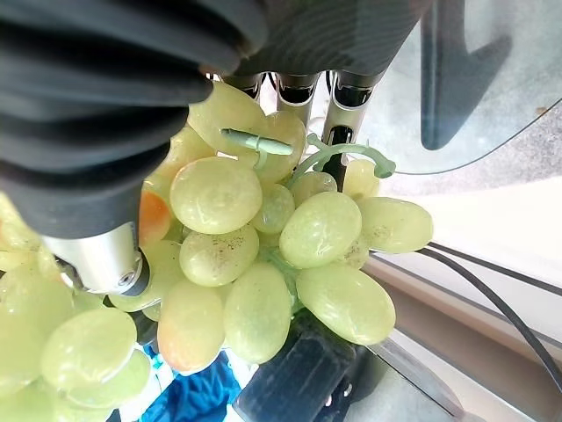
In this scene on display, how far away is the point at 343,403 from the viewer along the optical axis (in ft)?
0.364

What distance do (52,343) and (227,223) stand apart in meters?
0.066

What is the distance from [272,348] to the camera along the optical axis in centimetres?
9.8

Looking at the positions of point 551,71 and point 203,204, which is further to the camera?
point 551,71

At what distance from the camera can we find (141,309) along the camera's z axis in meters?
0.111

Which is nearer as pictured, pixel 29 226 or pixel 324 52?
pixel 29 226

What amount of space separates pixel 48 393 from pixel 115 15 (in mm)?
107

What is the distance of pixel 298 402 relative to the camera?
0.096 m

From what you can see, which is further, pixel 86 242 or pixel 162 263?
pixel 162 263

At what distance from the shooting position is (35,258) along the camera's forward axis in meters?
0.102

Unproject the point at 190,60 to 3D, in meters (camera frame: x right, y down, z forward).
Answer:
(-0.014, -0.030, 0.051)

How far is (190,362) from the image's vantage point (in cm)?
9.8

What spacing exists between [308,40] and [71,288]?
0.106 meters

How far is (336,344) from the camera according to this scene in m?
0.102

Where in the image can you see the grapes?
[263,254]

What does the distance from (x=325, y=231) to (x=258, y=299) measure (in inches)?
1.31

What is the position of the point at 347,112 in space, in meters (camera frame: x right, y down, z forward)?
(0.034, -0.048, 0.120)

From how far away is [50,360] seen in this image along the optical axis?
0.277 ft
